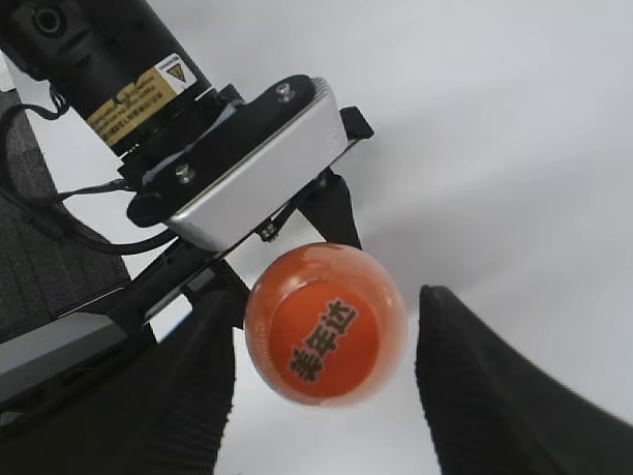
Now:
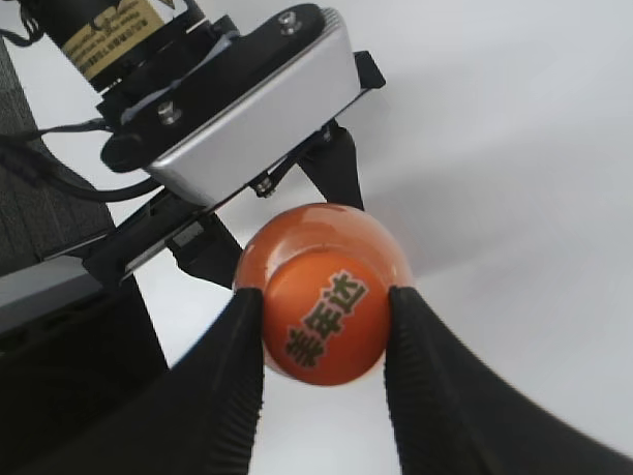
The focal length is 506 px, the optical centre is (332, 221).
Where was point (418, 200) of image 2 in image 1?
[414, 237]
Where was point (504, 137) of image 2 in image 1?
[490, 173]
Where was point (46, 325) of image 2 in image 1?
[61, 382]
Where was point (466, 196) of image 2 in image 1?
[460, 230]
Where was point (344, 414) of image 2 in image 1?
[357, 449]
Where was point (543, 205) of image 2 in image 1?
[533, 235]
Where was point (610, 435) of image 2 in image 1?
hidden
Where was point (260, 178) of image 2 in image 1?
[264, 224]
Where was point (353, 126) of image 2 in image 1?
[349, 172]
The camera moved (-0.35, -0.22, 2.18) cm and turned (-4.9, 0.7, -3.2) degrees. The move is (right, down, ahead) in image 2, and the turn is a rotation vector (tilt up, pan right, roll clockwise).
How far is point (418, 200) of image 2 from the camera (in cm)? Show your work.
Same point in image 1: (414, 237)
Lens distortion: small
Corrected for the turn = (414, 237) rotated by (4.9, -0.7, 3.2) degrees = (408, 198)
Disparity in x = 408 - 418 = -10 px
Pixels from centre = 408 - 332 = 76 px
Depth = (focal length · move right - pixels from centre · move ahead) / disparity = (506 · (-0.35) - 76 · 2.18) / (-10) = (-177.1 - 165.68) / (-10) = -342.78 / (-10) = 34.3 cm
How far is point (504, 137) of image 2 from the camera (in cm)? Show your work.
Same point in image 1: (490, 173)
Lens distortion: small
Corrected for the turn = (490, 173) rotated by (4.9, -0.7, 3.2) degrees = (489, 138)
Disparity in x = 489 - 504 = -15 px
Pixels from centre = 489 - 332 = 157 px
Depth = (focal length · move right - pixels from centre · move ahead) / disparity = (506 · (-0.35) - 157 · 2.18) / (-15) = (-177.1 - 342.26) / (-15) = -519.36 / (-15) = 34.6 cm
